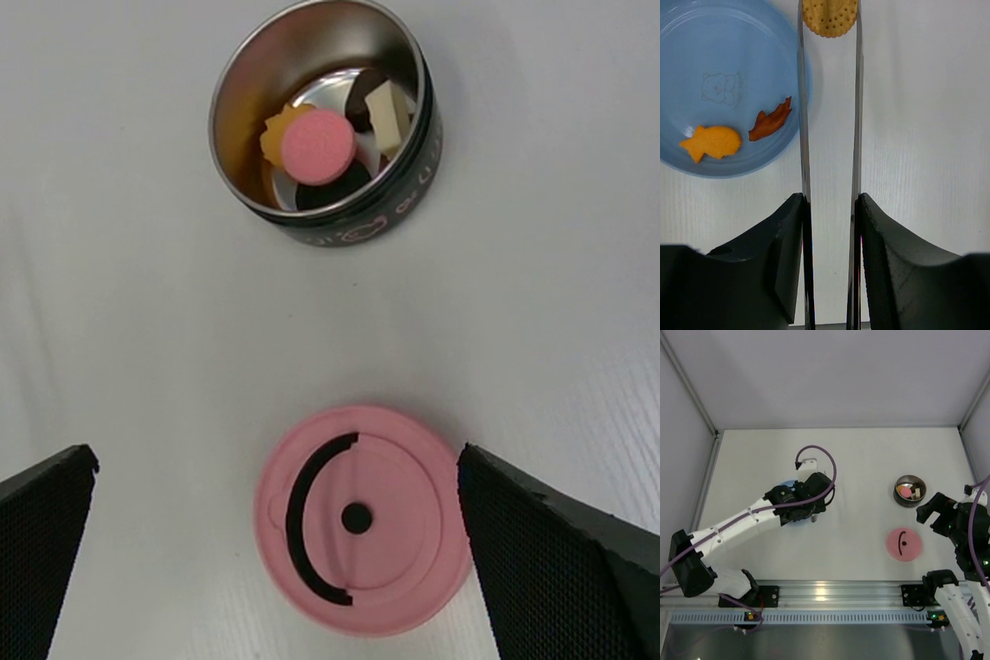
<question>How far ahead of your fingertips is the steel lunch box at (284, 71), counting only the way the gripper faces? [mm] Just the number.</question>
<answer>274</answer>
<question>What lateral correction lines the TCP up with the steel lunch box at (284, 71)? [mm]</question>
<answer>3 to the right</answer>
